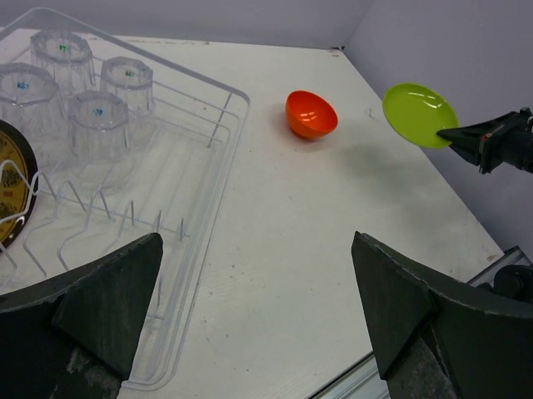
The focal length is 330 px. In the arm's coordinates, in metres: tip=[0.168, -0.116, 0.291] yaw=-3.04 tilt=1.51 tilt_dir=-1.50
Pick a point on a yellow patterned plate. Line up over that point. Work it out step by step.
Yellow patterned plate: at (15, 149)
Spot straight below the gripper: (168, 369)
Error right in the image ≈ -0.205 m
Error up in the image ≈ 0.185 m
Image right, in the arm's axes = (cos(yaw), sin(yaw)) = (cos(-3.04), sin(-3.04)) = (-0.995, -0.101)
Image up, in the arm's axes = (-sin(yaw), cos(yaw)) = (0.101, -0.995)
Move = error right × image right + error up × image up = -0.205 × (-0.995, -0.101) + 0.185 × (0.101, -0.995) = (0.223, -0.163) m
New position = tip + move = (0.168, -0.116) + (0.223, -0.163) = (0.391, -0.279) m
Length of the move = √(0.223² + (-0.163)²) = 0.276 m
Lined up before moving (within 0.02 m)? 0.276 ≥ 0.02, so no
